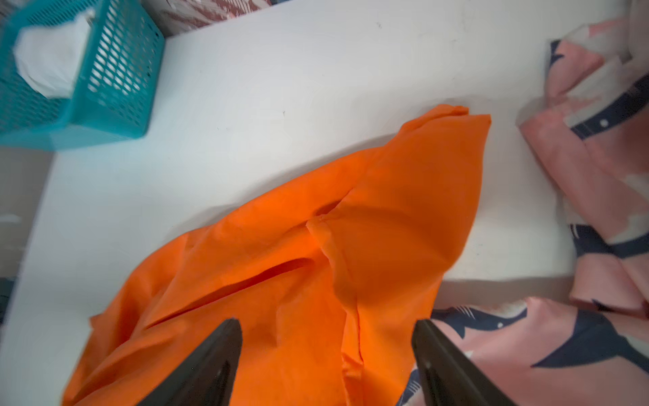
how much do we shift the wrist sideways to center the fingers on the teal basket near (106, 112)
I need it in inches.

left 12.4

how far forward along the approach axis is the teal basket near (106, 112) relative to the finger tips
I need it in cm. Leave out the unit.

27.8

